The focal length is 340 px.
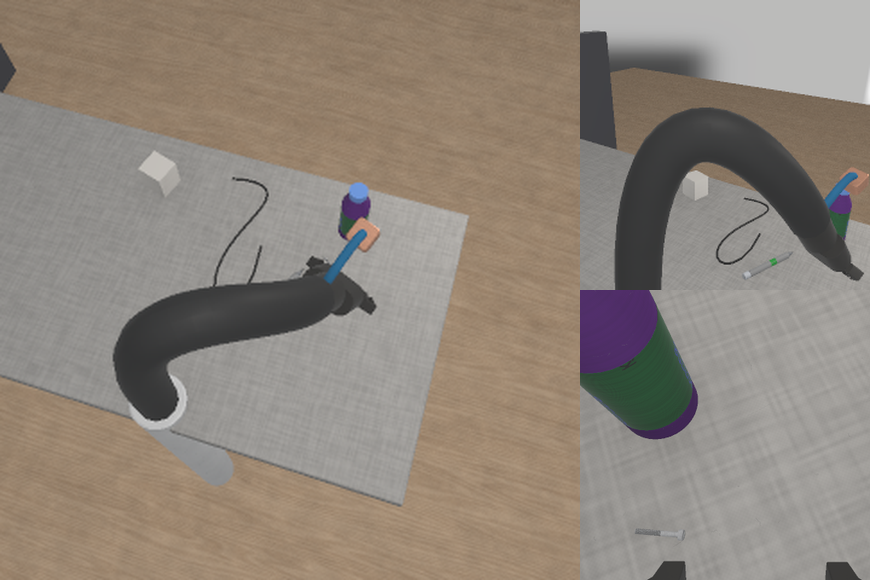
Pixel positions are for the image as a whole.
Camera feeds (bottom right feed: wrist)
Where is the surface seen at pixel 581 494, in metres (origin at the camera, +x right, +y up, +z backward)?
(-0.080, -0.033, -0.201)

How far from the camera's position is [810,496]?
0.18 m

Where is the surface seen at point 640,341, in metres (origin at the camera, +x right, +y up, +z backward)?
(-0.032, 0.035, -0.134)

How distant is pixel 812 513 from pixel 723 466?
2.19 inches

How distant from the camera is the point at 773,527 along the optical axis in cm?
17.9

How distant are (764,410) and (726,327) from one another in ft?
0.22

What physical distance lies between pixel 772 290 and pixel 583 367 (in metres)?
0.15

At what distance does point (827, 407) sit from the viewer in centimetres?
19.8

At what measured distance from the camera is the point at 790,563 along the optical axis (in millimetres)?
172

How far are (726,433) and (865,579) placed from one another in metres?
0.11

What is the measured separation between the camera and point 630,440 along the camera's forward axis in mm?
209

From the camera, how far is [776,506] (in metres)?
0.18

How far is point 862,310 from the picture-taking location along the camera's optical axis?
21.8cm

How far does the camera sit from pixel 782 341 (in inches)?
8.58
